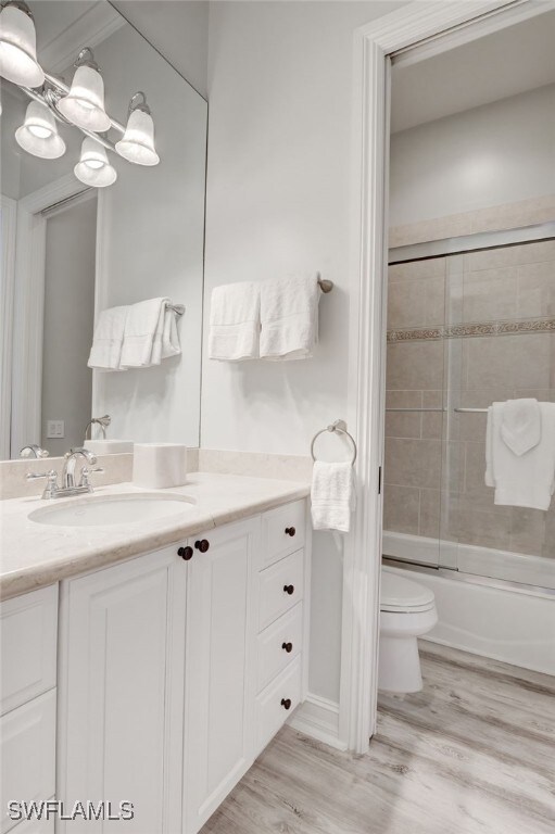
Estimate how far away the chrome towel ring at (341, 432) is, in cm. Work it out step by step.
Endpoints: (310, 445), (356, 445)
True size ≈ 15.8 cm
Apparent size = 356 − 310 = 46 px
Focal length ≈ 440 px
Distance = focal length × true size / apparent size = 440 × 15.8 / 46 = 151.1 cm
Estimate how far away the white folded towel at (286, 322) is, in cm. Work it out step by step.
Endpoints: (289, 276), (290, 358)
True size ≈ 28.4 cm
Apparent size = √((290 − 289)² + (358 − 276)²) = 82 px
Distance = focal length × true size / apparent size = 440 × 28.4 / 82 = 152.4 cm
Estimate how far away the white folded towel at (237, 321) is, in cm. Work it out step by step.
Endpoints: (235, 283), (233, 362)
True size ≈ 29.5 cm
Apparent size = √((235 − 233)² + (362 − 283)²) = 79 px
Distance = focal length × true size / apparent size = 440 × 29.5 / 79 = 164.3 cm
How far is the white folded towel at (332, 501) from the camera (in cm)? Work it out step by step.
Endpoints: (333, 462), (328, 531)
True size ≈ 22.4 cm
Apparent size = √((333 − 328)² + (531 − 462)²) = 69 px
Distance = focal length × true size / apparent size = 440 × 22.4 / 69 = 142.8 cm
